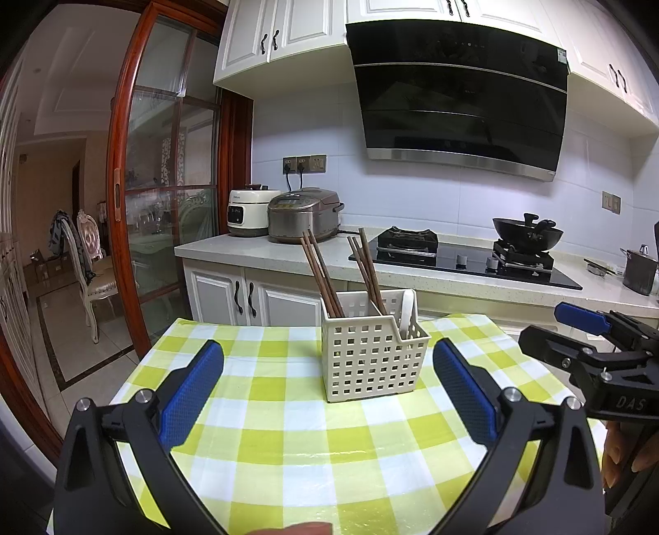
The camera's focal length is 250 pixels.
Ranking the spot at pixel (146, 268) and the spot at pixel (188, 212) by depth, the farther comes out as the spot at pixel (188, 212).
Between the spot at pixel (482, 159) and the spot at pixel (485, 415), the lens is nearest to the spot at pixel (485, 415).
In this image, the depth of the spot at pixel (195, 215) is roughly 50in.
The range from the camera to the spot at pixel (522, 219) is 37in.
